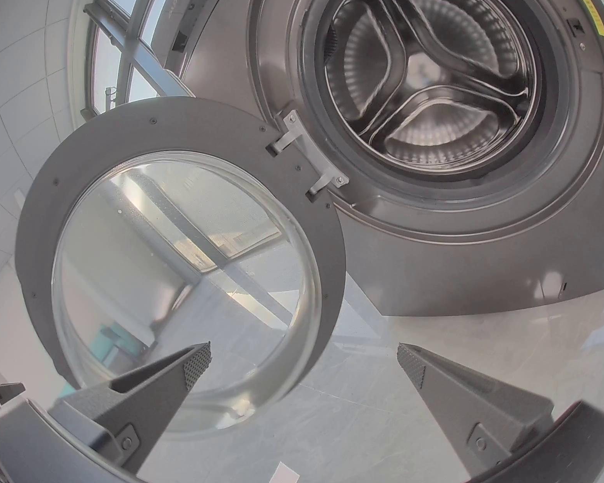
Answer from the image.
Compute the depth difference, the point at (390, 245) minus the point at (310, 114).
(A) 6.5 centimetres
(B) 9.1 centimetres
B
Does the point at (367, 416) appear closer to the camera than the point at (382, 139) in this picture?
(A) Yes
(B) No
A
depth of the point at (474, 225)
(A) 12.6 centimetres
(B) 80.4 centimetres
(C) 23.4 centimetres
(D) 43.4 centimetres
C
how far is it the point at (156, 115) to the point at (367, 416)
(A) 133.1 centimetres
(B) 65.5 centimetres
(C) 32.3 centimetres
B
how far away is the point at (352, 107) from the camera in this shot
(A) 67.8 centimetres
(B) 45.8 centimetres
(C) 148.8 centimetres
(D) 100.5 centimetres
B
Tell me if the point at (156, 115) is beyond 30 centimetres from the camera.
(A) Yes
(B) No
B
